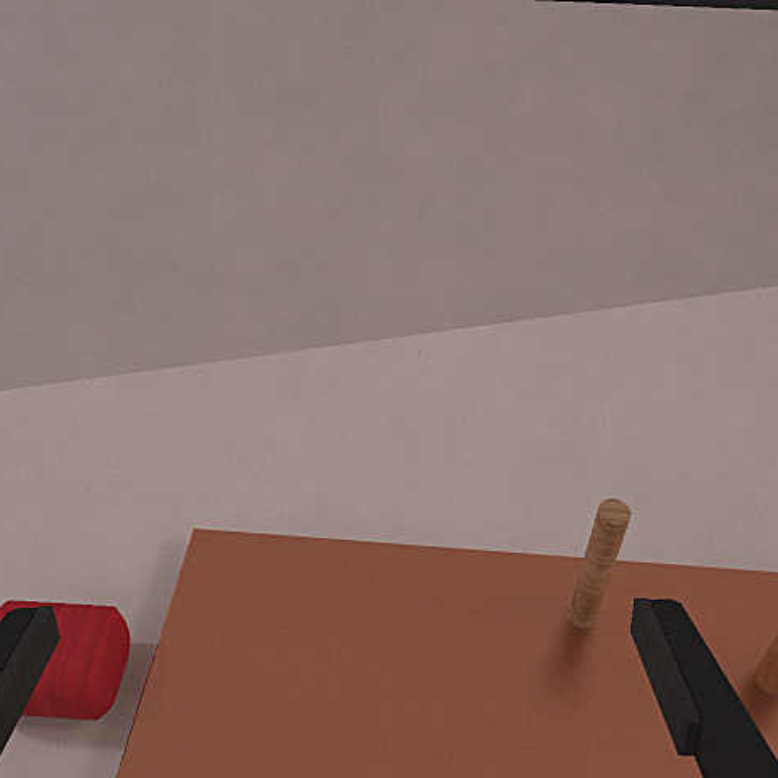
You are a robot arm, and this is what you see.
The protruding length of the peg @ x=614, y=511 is 4.8 centimeters.
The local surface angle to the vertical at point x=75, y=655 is 87 degrees.
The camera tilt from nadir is 46 degrees.
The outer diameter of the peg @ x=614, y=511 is 0.8 centimeters.
